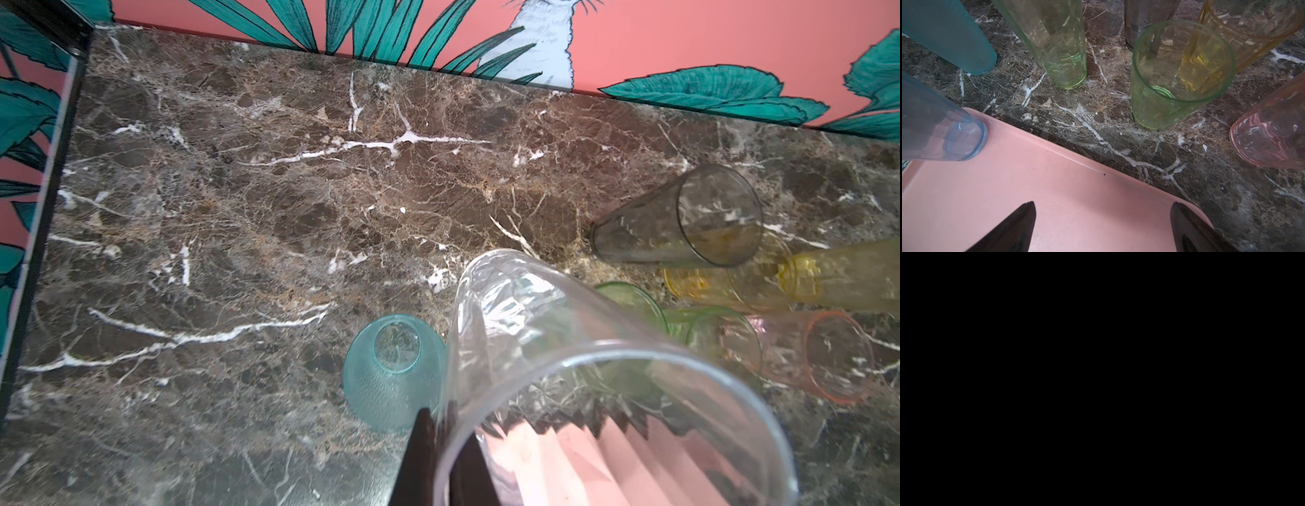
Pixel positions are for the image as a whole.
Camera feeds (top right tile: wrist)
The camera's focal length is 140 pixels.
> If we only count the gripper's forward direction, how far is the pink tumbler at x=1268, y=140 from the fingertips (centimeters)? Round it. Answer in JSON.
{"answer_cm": 6}
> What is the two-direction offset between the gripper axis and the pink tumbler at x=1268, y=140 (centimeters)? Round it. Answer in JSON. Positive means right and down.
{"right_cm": 16, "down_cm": -2}
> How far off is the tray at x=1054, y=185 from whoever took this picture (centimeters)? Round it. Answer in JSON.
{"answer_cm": 18}
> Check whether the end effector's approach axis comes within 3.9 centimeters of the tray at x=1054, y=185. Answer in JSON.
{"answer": false}
